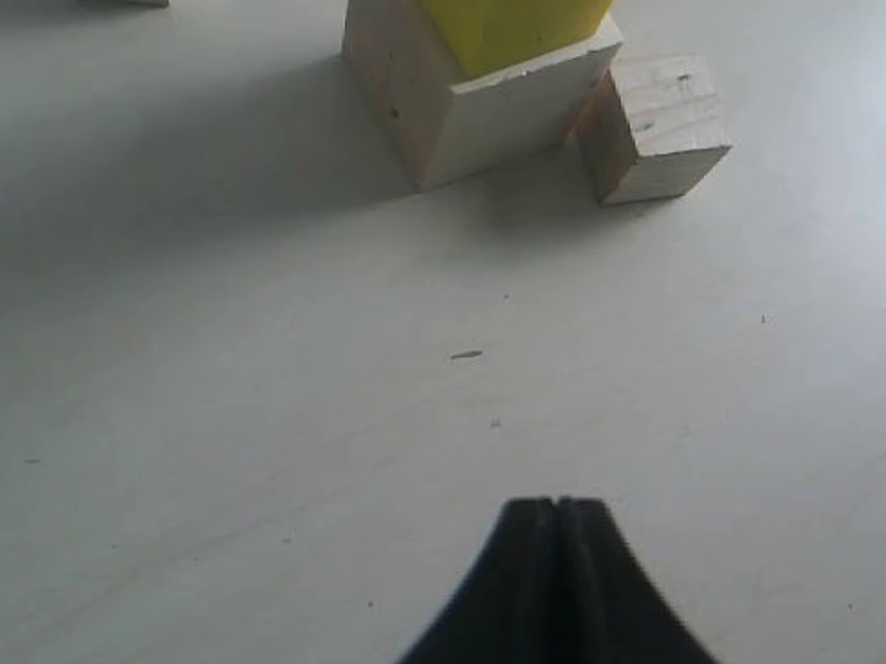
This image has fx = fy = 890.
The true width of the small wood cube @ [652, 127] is 7 cm.
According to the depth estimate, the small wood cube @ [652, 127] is 39 cm from the camera.
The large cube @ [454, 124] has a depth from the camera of 35 cm.
